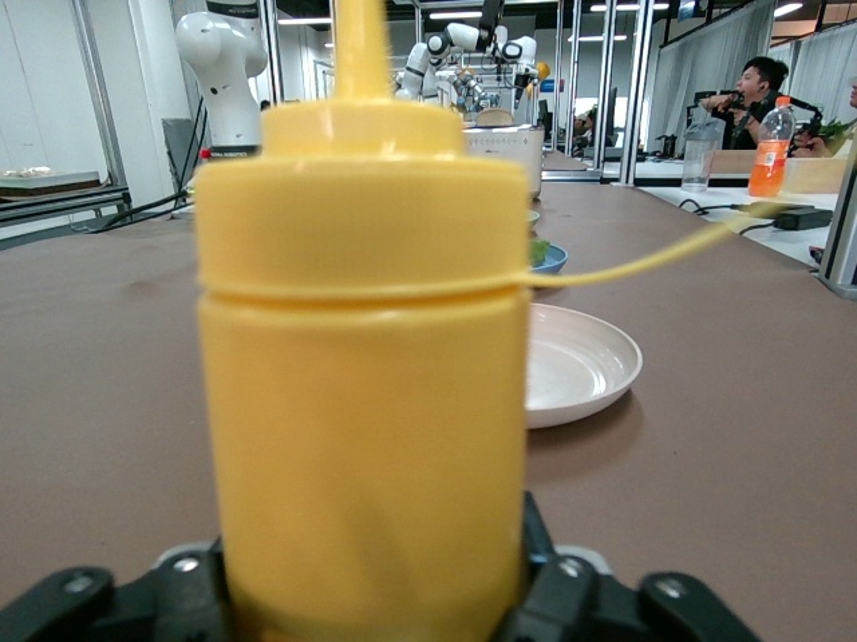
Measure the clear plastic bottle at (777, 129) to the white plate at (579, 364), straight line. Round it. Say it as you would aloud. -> One hundred fifty centimetres.
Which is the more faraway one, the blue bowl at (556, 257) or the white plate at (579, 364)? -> The blue bowl.
